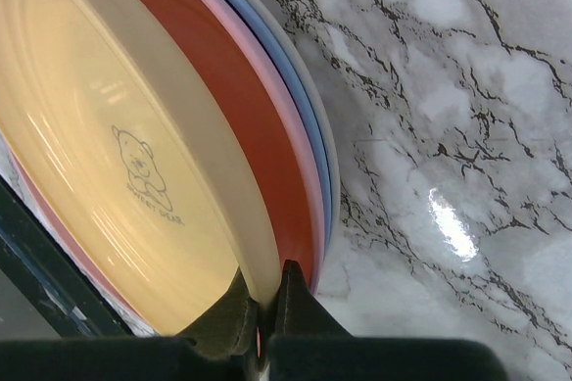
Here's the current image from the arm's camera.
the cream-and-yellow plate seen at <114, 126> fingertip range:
9 centimeters
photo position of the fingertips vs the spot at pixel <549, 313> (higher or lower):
higher
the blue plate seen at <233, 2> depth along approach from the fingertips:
4 centimeters
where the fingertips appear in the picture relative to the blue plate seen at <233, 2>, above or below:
below
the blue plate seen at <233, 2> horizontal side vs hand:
left
